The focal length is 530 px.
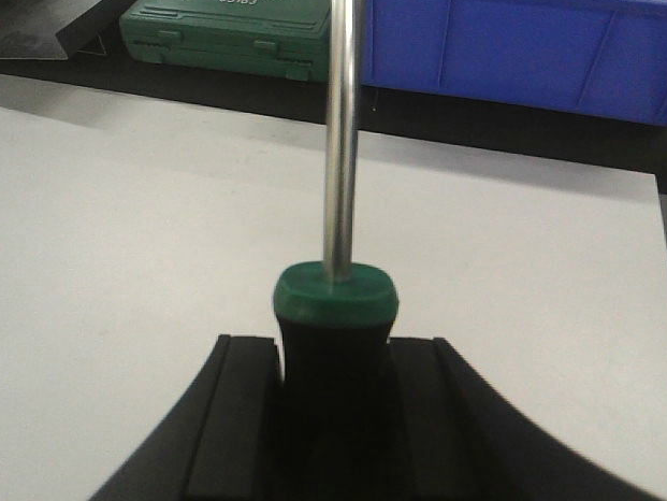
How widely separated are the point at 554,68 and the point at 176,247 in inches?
20.99

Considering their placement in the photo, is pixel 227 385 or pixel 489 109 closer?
pixel 227 385

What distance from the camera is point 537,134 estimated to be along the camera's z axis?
0.737 metres

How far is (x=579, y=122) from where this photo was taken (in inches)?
28.88

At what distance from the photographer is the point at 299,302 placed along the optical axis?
9.7cm

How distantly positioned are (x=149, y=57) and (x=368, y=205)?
45.0cm

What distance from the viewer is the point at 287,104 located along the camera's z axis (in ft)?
2.680

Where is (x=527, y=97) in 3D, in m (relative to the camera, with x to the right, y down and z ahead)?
(0.267, -0.211, 0.730)

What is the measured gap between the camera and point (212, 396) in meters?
0.089

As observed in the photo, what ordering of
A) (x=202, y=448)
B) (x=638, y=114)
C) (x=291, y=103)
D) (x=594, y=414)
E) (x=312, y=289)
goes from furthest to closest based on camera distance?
(x=291, y=103) → (x=638, y=114) → (x=594, y=414) → (x=312, y=289) → (x=202, y=448)

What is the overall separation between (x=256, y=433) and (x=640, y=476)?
500mm

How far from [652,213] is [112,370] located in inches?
25.70

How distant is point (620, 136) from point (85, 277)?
707mm

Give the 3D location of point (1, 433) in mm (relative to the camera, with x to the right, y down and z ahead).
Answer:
(-311, 172, 509)

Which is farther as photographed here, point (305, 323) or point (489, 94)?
point (489, 94)

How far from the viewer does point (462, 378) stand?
0.306ft

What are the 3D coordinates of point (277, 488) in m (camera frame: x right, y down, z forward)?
(-0.009, 0.040, 0.091)

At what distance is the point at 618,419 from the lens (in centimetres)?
49.8

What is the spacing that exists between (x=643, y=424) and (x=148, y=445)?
21.02 inches

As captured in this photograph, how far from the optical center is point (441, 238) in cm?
65.1

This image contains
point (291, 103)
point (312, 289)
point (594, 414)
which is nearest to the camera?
point (312, 289)

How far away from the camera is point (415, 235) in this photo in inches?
25.75

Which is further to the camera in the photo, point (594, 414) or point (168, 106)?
point (168, 106)
